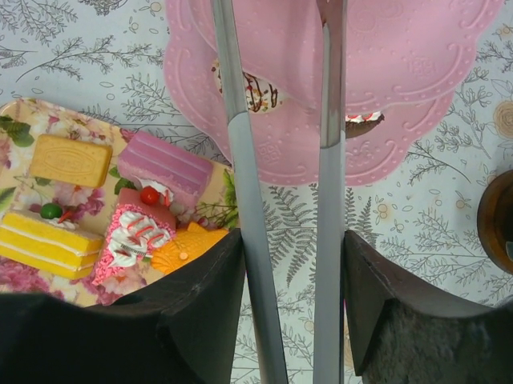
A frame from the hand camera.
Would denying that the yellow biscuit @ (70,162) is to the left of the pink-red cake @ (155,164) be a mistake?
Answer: Yes
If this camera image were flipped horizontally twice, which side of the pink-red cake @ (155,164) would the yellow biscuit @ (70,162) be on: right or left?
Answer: Left
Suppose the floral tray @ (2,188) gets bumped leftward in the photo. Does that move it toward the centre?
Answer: No
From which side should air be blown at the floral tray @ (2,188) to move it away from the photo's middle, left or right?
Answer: Right
